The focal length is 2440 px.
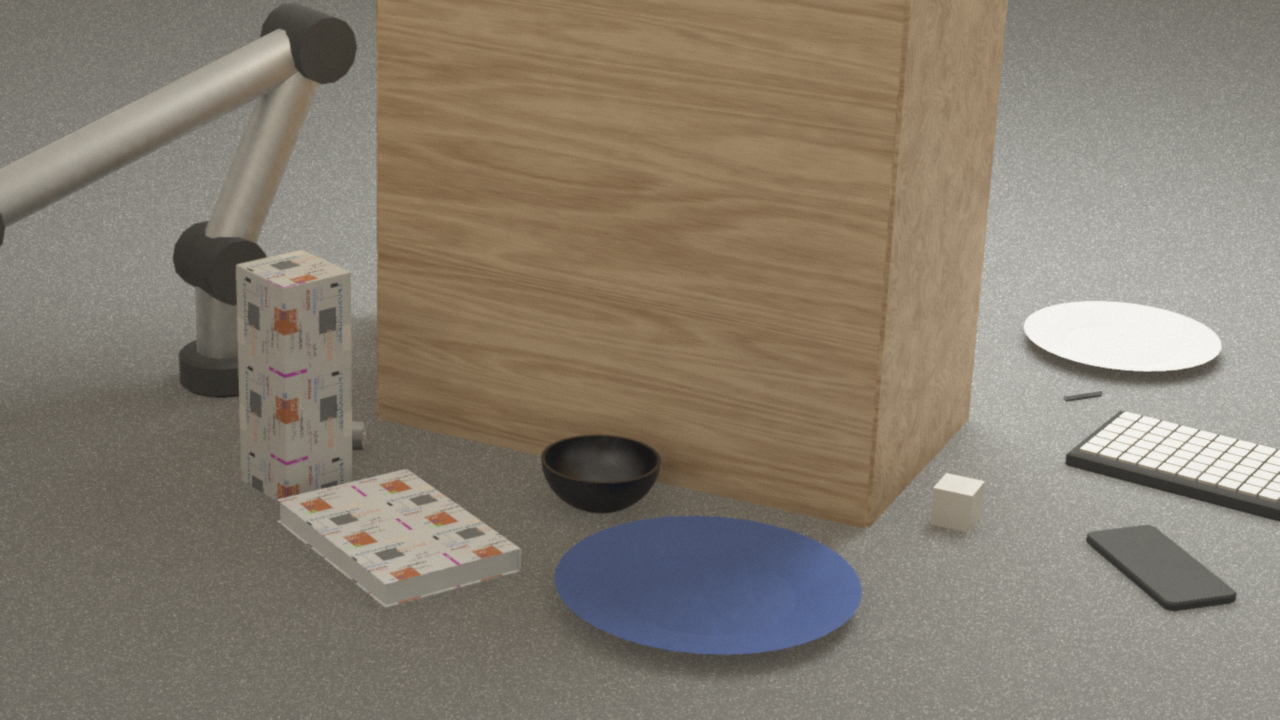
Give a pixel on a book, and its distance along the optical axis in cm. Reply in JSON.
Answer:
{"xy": [398, 537], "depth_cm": 201.5}

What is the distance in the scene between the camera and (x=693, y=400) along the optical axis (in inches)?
84.52

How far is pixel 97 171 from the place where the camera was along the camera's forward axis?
7.230 ft

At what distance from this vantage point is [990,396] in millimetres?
2411

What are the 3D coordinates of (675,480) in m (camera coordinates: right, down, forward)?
(0.032, 0.108, 2.181)

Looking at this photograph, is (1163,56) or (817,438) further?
(1163,56)

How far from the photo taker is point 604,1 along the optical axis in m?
2.059

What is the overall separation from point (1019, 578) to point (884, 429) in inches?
6.91

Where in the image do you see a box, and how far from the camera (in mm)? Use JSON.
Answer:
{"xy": [294, 374], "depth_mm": 2071}

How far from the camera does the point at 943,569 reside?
2.045 meters

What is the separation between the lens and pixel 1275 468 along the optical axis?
2.227 m

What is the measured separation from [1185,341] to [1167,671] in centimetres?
72.9

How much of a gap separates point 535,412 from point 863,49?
0.477 m

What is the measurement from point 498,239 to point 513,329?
85 millimetres

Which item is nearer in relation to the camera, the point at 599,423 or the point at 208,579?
the point at 208,579

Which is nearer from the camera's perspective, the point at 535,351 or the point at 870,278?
the point at 870,278

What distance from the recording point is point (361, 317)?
8.377 feet

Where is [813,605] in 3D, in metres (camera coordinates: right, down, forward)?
(0.139, 0.197, 1.954)

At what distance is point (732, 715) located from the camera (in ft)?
5.914
